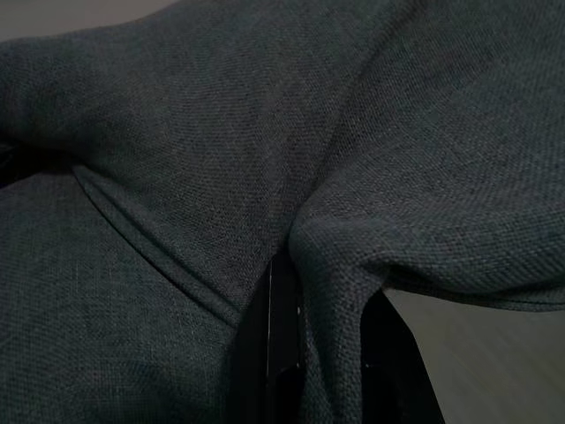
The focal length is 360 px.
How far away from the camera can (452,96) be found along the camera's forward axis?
0.089 meters

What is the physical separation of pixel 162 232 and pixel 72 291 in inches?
1.13

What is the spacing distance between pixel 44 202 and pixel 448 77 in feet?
0.430

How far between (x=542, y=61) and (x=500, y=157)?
0.099 ft

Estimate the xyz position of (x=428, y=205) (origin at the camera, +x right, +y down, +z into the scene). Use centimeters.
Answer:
(2.9, 0.0, 7.2)

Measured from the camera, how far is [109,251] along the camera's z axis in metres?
0.108

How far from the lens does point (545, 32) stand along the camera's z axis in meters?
0.087

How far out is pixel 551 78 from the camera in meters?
0.081

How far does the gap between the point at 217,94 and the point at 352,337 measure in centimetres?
7.5

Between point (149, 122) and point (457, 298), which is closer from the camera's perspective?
point (457, 298)

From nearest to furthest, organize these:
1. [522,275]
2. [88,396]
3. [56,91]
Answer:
[522,275] < [88,396] < [56,91]

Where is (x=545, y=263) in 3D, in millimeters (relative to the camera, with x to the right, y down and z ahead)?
(46, 10, 63)

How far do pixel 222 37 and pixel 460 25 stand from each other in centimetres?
6.7

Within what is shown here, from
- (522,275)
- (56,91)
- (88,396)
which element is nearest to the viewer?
(522,275)

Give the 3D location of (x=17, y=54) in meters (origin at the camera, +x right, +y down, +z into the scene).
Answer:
(-0.080, -0.046, 0.109)

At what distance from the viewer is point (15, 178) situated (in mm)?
130

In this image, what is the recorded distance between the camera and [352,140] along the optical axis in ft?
0.317

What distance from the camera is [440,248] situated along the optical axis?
6.4 centimetres

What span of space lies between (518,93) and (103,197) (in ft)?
0.384

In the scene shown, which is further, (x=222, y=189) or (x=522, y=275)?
(x=222, y=189)

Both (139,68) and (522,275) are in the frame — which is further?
(139,68)

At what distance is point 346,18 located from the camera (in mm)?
99

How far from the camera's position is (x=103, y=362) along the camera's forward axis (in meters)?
0.088
